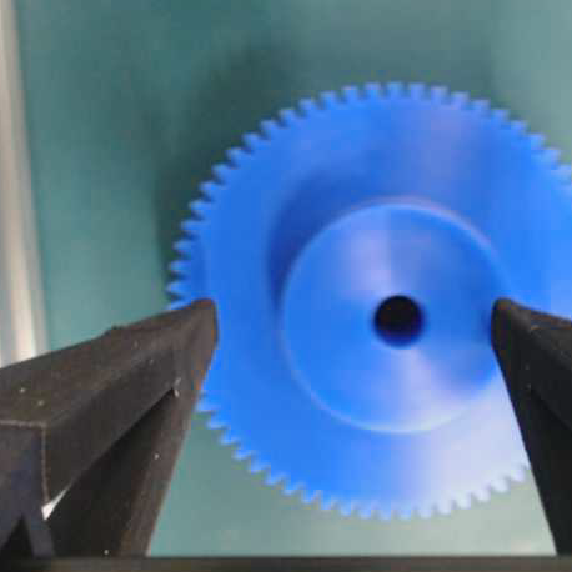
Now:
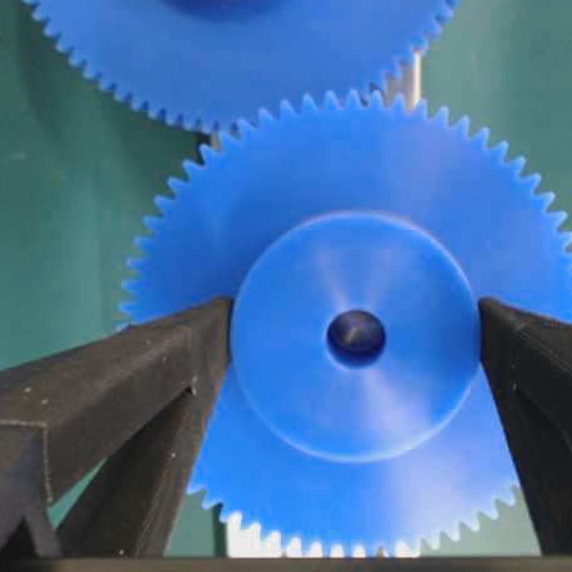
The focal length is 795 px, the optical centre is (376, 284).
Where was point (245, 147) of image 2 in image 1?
moved
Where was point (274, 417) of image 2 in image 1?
moved
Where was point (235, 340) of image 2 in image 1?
moved
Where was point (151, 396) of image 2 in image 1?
on the gripper
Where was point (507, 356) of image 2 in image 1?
on the gripper
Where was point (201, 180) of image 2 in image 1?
moved
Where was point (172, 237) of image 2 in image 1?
moved
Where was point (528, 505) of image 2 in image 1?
on the gripper
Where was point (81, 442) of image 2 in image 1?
on the gripper
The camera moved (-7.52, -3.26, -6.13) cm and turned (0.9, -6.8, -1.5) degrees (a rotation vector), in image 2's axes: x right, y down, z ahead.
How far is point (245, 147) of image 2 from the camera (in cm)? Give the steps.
Match in image 1: it moved, so can't triangulate
Depth by eye ≈ 16.5 cm
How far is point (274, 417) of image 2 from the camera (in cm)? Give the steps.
Match in image 1: it moved, so can't triangulate
Depth by eye ≈ 16.2 cm
